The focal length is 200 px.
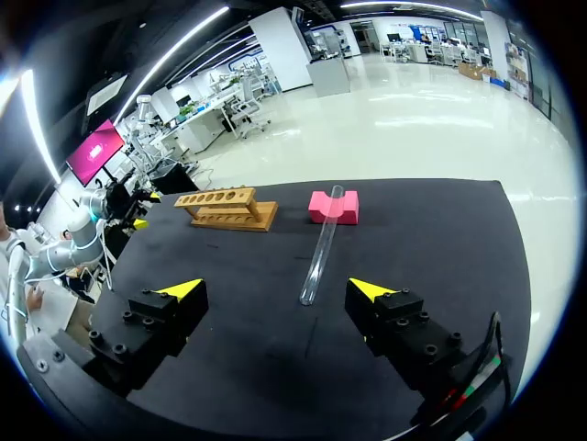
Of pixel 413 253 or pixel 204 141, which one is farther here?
pixel 204 141

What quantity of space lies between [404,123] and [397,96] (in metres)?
1.007

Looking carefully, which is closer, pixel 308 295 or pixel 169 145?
pixel 308 295

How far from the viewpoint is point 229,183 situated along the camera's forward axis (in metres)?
2.235

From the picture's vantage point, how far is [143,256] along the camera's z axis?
0.491 meters

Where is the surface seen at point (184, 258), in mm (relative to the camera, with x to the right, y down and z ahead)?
(-230, 106, 411)

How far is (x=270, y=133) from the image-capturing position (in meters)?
2.819

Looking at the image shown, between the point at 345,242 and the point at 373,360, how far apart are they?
0.186 meters

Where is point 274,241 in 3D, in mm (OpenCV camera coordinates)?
(-13, 49, 349)

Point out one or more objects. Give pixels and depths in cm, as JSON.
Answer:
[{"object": "test tube", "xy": [321, 244], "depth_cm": 29.2}]

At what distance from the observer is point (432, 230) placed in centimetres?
23.9

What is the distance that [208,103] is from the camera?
3455 millimetres

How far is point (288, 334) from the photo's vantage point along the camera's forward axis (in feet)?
0.751

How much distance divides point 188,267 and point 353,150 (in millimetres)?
1874

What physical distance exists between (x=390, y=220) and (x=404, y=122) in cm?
230.9

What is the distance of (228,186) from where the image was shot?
2.195 metres

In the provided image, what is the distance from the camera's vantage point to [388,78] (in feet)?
9.379

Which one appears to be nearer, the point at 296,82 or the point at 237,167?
the point at 237,167
